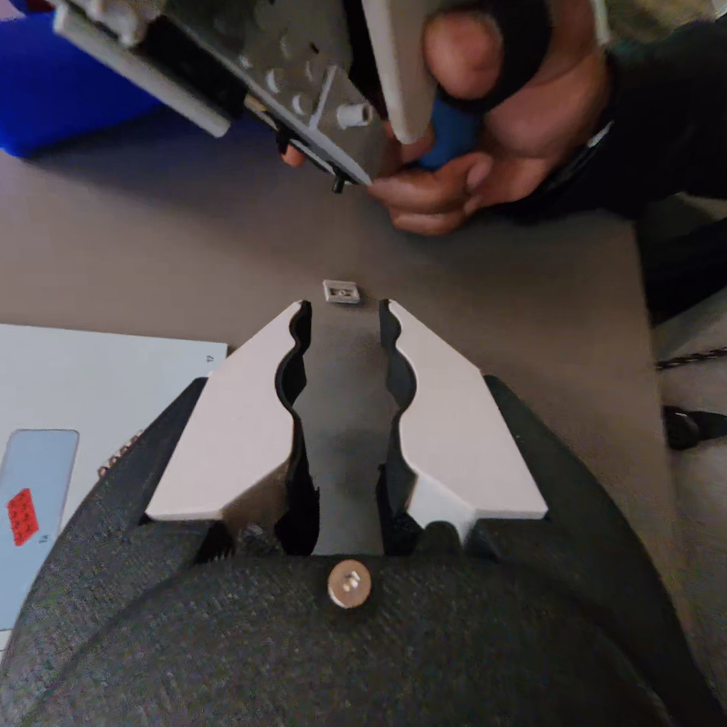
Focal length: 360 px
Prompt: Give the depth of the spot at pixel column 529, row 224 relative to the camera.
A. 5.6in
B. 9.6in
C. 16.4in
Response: B.

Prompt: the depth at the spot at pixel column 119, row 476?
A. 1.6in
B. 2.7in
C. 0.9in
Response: B.

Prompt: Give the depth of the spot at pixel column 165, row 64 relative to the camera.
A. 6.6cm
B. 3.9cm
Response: A.

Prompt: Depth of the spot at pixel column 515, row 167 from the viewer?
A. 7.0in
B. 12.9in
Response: A.

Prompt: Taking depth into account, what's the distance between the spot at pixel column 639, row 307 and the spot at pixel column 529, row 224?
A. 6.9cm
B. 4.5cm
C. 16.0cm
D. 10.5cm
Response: D.

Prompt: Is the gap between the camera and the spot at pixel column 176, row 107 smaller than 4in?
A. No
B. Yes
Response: B.

